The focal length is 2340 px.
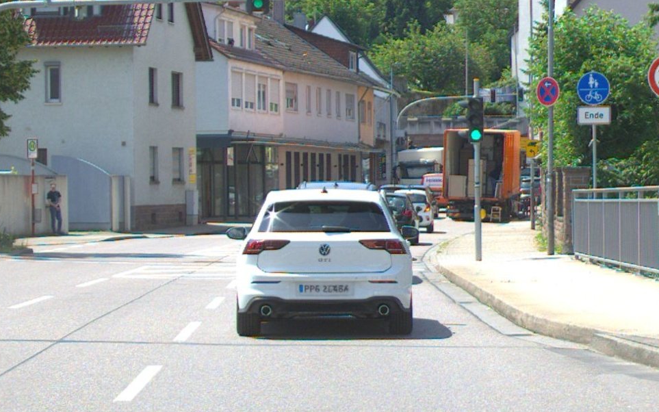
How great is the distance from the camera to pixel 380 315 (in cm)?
2280

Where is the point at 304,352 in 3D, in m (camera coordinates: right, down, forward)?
(-0.22, 1.28, 20.59)

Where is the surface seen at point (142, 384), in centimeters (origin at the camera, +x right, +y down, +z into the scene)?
(-141, 134, 1774)

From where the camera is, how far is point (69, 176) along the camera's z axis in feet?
251

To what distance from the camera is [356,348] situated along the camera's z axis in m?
21.1

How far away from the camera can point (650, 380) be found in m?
17.4

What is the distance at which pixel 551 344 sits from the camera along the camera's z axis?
69.3 ft

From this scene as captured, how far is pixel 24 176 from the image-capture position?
72.5 m

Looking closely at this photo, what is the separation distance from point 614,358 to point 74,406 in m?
5.60

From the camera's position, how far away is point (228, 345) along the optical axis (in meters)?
21.5

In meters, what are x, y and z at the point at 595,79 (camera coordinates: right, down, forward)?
(4.80, -2.26, 42.18)

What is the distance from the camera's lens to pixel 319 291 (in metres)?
22.1

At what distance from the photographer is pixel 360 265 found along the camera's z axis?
880 inches

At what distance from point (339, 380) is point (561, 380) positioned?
1.68 meters
